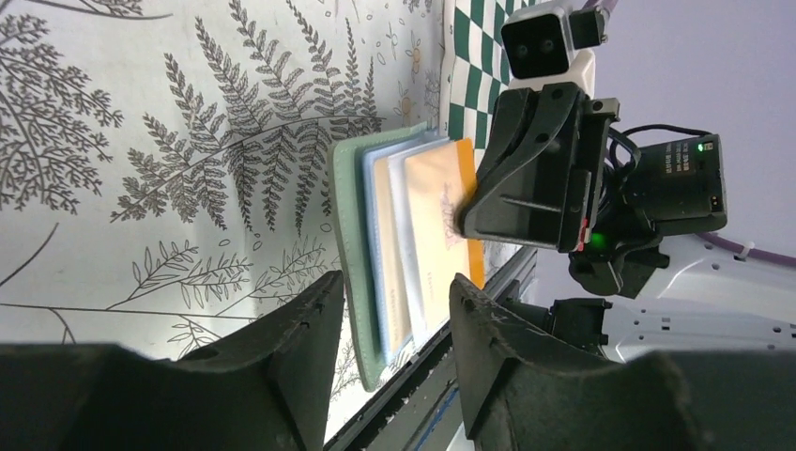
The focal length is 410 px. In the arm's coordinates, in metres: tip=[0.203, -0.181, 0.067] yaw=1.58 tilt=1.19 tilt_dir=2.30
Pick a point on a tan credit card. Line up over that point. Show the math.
Tan credit card: at (434, 218)
Spot straight below the gripper: (357, 274)
Offset right in the picture: about 0.048 m
Offset up in the picture: about 0.016 m
Picture right, in the arm's axes = (cos(yaw), sin(yaw)) = (cos(1.58), sin(1.58)) = (-0.009, 1.000)
Picture up, in the arm's axes = (-sin(yaw), cos(yaw)) = (-1.000, -0.009)
Move = offset right * picture right + offset up * picture up = 0.048 * (-0.009, 1.000) + 0.016 * (-1.000, -0.009) = (-0.016, 0.048) m
Target = tip + move = (0.203, -0.181) + (-0.016, 0.048) = (0.187, -0.133) m
Distance to move = sqrt((-0.016)^2 + 0.048^2) = 0.051 m
Lined up before moving (within 0.02 m)? 0.051 >= 0.02, so no
